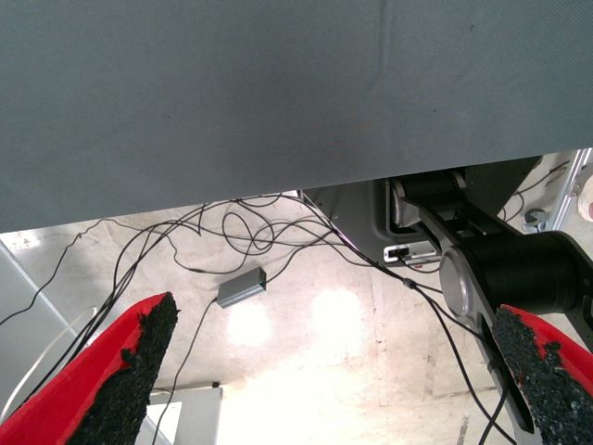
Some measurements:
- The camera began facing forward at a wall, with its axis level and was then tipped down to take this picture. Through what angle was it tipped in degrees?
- Approx. 54°.
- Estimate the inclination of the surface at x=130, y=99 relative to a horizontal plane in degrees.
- Approx. 0°.
